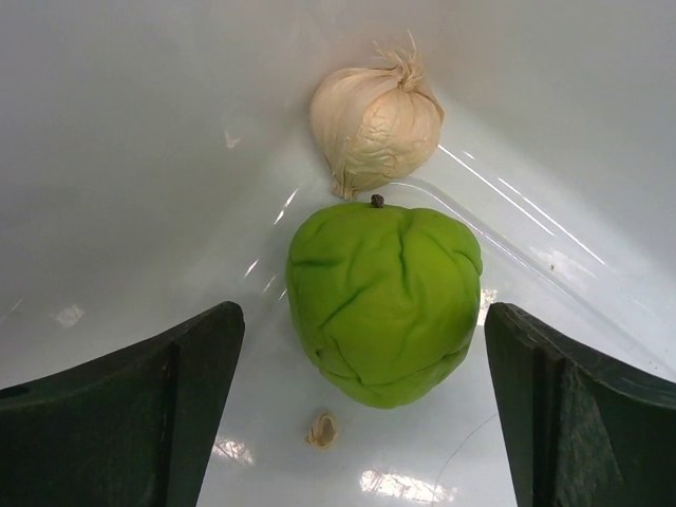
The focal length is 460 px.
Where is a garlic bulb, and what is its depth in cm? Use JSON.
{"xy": [376, 111], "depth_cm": 15.4}
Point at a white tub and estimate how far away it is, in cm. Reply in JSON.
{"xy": [632, 169], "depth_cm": 17.3}
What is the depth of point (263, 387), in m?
0.184
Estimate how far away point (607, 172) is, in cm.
18.1
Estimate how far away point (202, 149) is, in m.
0.168
